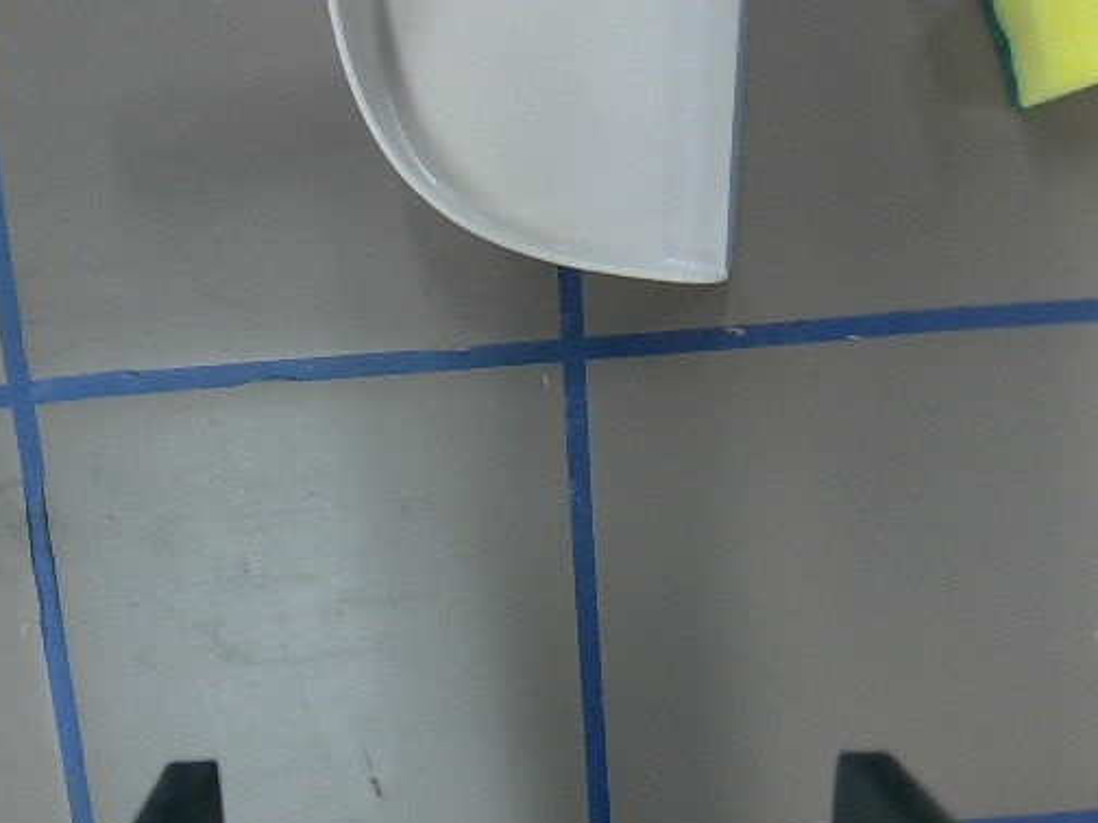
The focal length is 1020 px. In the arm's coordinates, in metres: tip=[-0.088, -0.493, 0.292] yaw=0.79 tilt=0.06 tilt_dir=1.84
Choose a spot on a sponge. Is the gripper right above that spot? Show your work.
Sponge: at (1062, 44)
Spot straight below the gripper: (477, 503)
Error right in the image ≈ 0.231 m
Error up in the image ≈ 0.182 m
Image right, in the arm's axes = (cos(yaw), sin(yaw)) = (cos(0.79), sin(0.79)) = (0.704, 0.710)
Image up, in the arm's axes = (-sin(yaw), cos(yaw)) = (-0.710, 0.704)
Move = error right × image right + error up × image up = 0.231 × (0.704, 0.710) + 0.182 × (-0.710, 0.704) = (0.033, 0.292) m
New position = tip + move = (-0.088, -0.493) + (0.033, 0.292) = (-0.055, -0.201) m
Distance to move = √(0.033² + 0.292²) = 0.294 m
Lined up (within 0.02 m)? 0.294 ≥ 0.02, so no
